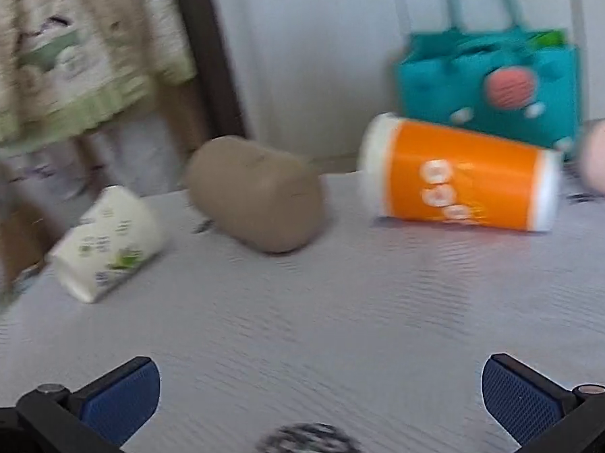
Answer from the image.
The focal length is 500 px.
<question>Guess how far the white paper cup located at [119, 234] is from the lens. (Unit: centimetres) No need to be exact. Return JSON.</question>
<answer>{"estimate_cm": 37}</answer>
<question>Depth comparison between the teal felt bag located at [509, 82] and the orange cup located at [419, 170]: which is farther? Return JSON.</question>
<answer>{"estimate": "teal felt bag"}</answer>
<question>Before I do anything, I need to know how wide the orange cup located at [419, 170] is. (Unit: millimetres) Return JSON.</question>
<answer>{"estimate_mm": 66}</answer>
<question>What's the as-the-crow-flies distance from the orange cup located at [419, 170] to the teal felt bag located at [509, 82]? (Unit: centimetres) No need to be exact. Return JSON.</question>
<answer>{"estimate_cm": 46}</answer>
